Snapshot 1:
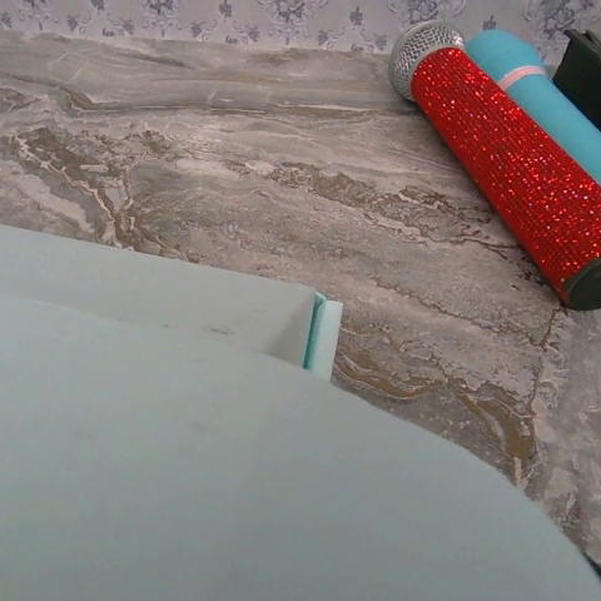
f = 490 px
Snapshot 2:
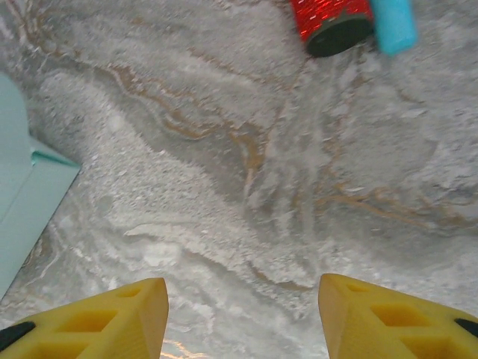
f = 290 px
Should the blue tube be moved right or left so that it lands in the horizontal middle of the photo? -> left
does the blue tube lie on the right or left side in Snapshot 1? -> right
